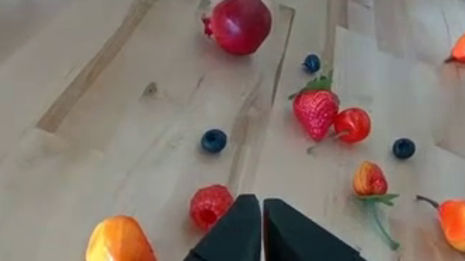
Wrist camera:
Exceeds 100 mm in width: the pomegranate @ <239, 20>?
no
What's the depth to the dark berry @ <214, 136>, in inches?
11.5 in
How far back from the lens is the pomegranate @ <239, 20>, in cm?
35.4 cm
